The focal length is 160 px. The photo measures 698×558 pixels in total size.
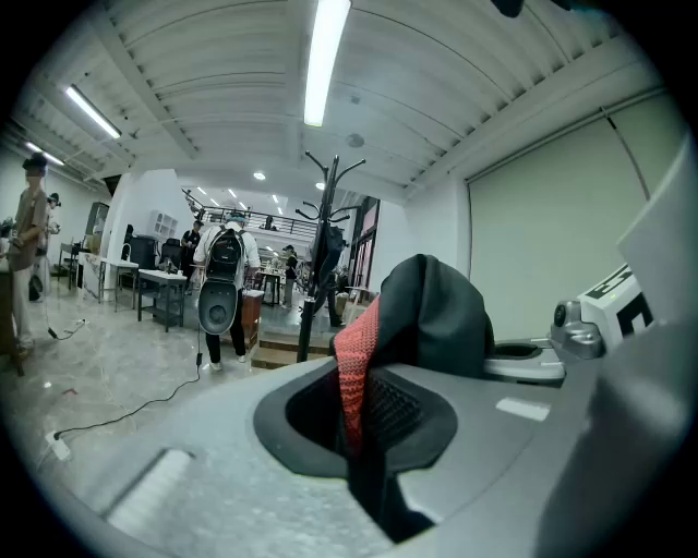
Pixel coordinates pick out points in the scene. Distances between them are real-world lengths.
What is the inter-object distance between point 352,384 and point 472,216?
2273mm

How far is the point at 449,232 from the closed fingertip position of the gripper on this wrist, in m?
2.116

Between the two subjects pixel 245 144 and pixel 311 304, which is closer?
pixel 311 304

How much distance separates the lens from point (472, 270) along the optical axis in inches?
62.31

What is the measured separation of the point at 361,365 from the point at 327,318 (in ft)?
10.895

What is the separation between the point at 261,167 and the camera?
218.4cm

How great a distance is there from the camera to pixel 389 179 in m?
2.507

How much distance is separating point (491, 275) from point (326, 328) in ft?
7.880

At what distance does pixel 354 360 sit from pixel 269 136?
8.981 feet

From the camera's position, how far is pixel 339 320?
2.859 metres

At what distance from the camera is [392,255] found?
3031 mm

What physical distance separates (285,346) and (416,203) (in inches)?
114.29

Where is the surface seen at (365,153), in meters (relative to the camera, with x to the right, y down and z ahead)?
(0.242, -1.738, 1.994)

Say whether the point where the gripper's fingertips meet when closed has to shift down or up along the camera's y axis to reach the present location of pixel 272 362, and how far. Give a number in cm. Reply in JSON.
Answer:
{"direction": "down", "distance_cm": 92.1}

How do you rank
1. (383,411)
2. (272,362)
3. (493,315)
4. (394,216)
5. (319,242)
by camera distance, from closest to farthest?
(383,411), (319,242), (493,315), (272,362), (394,216)

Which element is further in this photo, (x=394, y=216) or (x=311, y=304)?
(x=394, y=216)

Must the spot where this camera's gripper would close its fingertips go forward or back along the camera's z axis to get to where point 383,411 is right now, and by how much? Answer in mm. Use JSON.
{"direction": "back", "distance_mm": 34}

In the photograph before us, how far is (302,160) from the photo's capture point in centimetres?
223.9

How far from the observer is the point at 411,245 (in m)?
2.472

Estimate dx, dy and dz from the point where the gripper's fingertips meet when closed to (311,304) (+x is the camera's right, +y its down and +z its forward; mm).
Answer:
(-181, 78, 637)

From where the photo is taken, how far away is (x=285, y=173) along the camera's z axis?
2356 millimetres

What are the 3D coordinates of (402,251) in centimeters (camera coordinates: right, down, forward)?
(91.9, -42.8, 269.3)

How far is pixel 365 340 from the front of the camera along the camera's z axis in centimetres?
9.2

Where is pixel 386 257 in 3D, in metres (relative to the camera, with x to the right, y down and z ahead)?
(0.757, -0.374, 3.225)

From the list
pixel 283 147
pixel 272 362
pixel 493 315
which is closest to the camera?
pixel 493 315

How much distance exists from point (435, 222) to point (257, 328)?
2.899 metres

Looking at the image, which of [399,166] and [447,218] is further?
[399,166]
